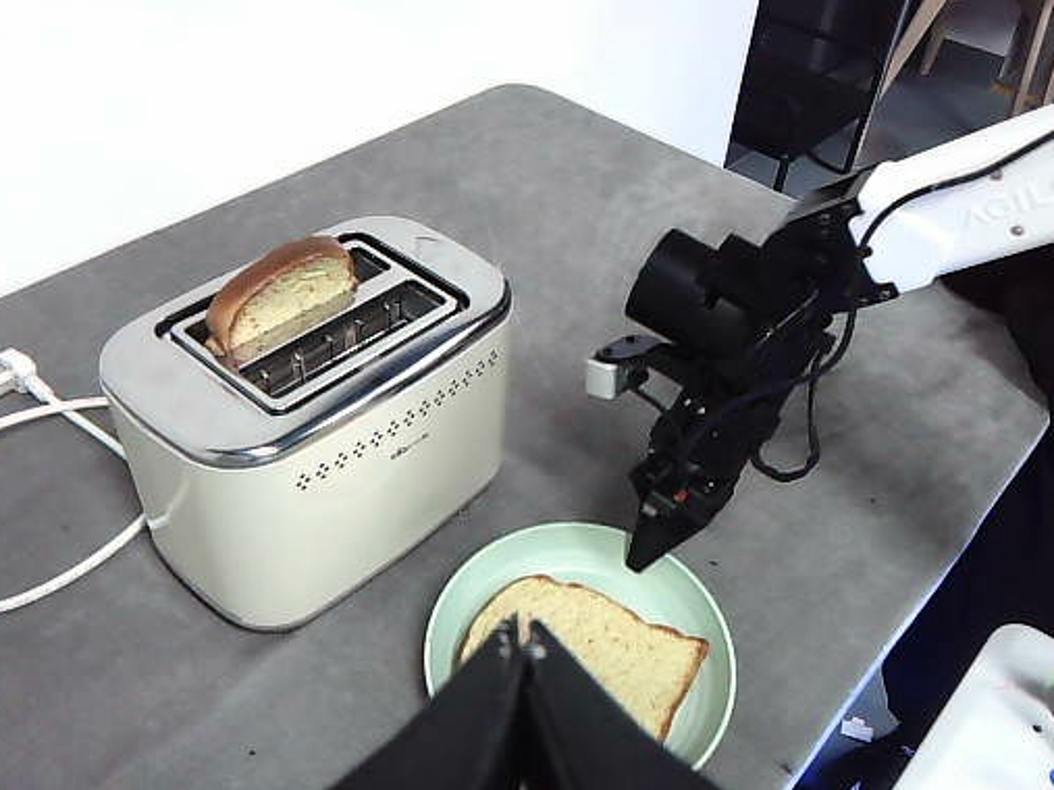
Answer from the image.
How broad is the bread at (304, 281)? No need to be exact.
Approximately 5 centimetres.
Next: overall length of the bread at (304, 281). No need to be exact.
Approximately 10 centimetres.
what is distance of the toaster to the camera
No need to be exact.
Approximately 52 centimetres.
